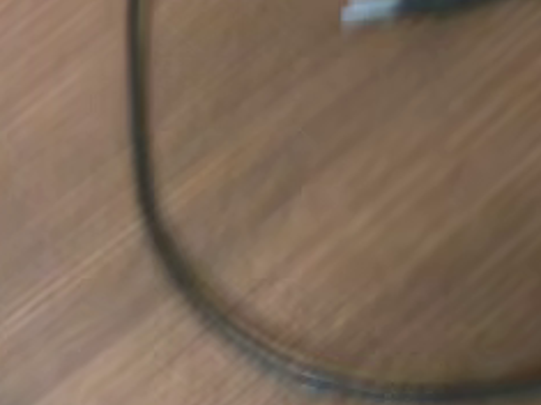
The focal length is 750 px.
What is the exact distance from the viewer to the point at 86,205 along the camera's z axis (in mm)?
196

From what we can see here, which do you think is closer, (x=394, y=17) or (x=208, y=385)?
(x=208, y=385)

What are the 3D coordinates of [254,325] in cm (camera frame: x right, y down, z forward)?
(-0.4, 2.9, 17.3)

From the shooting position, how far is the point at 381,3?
198 millimetres

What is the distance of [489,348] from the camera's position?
0.159m

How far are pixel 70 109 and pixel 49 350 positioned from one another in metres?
0.068

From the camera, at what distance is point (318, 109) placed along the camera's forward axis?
192 millimetres

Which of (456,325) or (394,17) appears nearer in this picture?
(456,325)

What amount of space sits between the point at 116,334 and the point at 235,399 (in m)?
0.035

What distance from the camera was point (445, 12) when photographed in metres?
0.195

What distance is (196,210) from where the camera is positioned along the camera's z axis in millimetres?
188

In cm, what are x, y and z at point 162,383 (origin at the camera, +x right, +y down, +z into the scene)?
(-2.5, 4.2, 17.2)

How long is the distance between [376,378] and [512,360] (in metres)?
0.029

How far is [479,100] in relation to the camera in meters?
0.182

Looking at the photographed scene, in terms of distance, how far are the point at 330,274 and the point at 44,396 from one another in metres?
0.074

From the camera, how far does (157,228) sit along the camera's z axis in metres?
0.188

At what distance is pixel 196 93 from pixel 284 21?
0.100 ft

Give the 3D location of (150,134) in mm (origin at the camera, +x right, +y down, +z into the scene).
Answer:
(-31, -18, 200)

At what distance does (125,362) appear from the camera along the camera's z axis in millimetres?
176

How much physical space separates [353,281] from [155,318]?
0.048 metres

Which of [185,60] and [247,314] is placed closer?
[247,314]
